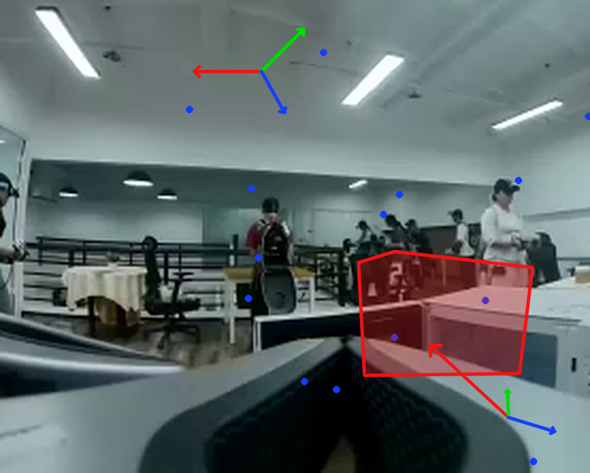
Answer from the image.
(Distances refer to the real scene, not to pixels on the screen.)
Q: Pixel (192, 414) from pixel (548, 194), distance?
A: 6.19 meters
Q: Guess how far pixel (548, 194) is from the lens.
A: 4.45 meters
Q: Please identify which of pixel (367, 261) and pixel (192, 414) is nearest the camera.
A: pixel (192, 414)
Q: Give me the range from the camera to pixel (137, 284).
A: 3.62 meters
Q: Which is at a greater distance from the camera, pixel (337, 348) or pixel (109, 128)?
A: pixel (109, 128)
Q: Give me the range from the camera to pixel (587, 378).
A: 0.34 meters
